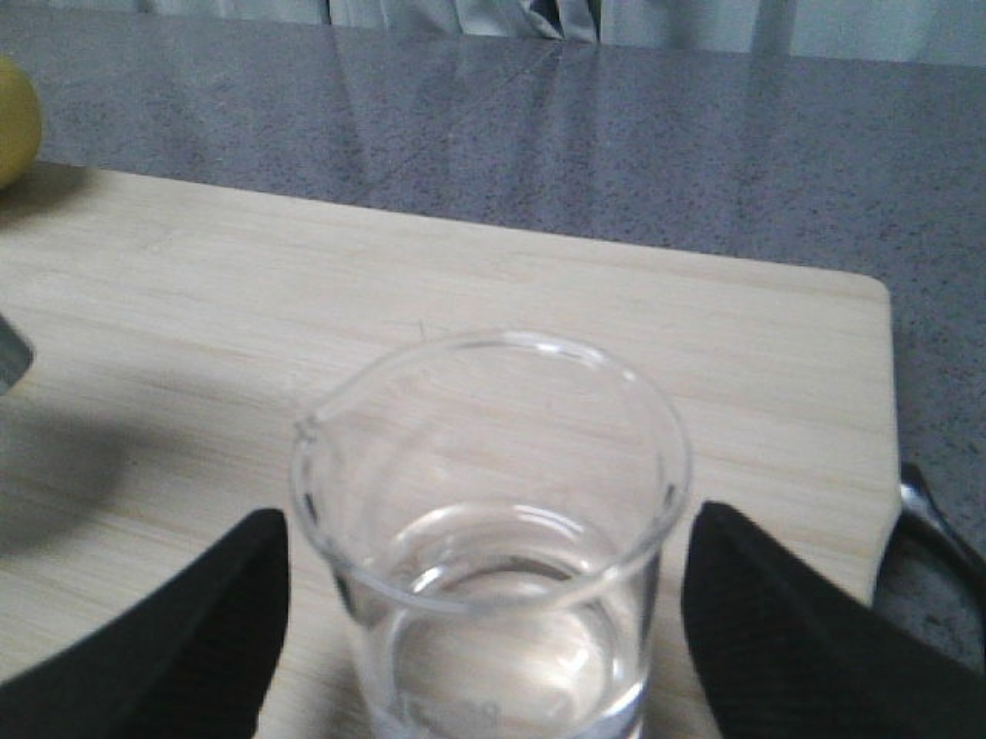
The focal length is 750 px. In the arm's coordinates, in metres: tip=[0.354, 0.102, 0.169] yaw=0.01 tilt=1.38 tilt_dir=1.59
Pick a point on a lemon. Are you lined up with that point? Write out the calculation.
Lemon: at (19, 100)
Going straight down, the gripper lands at: (515, 667)
Error right in the picture ≈ -0.179 m
Error up in the picture ≈ 0.220 m
Picture right, in the arm's axes = (cos(yaw), sin(yaw)) = (cos(0.01), sin(0.01)) = (1.000, 0.010)
Picture up, in the arm's axes = (-sin(yaw), cos(yaw)) = (-0.010, 1.000)
Move = error right × picture right + error up × picture up = -0.179 × (1.000, 0.010) + 0.220 × (-0.010, 1.000) = (-0.181, 0.218) m
Goal = tip + move = (0.354, 0.102) + (-0.181, 0.218) = (0.173, 0.320) m
Distance to move = √((-0.181)² + 0.218²) = 0.283 m
Lined up (within 0.02 m)? 0.283 ≥ 0.02, so no
